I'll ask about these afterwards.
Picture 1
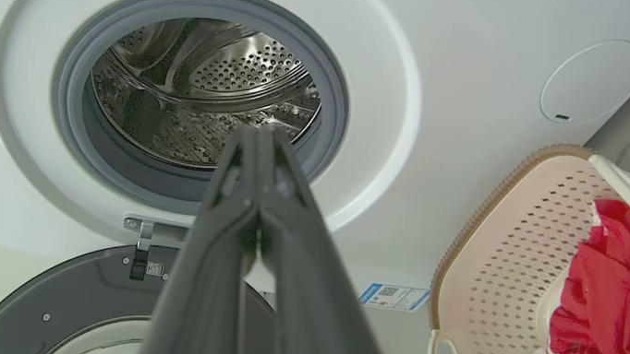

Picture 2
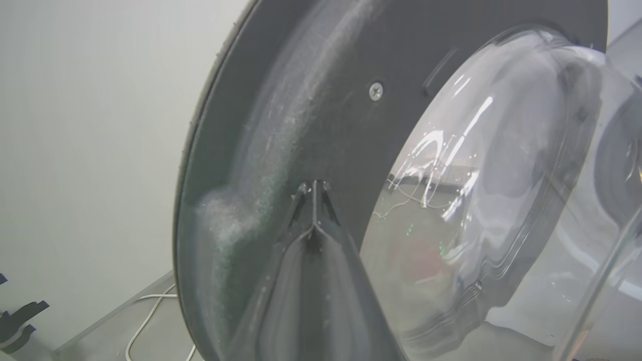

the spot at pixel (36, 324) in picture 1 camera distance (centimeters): 54.7
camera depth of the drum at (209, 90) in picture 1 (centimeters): 94.5
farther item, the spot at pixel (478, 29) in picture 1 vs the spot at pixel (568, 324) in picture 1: spot at pixel (568, 324) in picture 1
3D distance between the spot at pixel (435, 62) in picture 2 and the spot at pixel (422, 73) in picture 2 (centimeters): 0.8
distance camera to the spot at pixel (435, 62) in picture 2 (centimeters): 11.8
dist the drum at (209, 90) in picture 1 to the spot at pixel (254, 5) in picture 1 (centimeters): 54.1
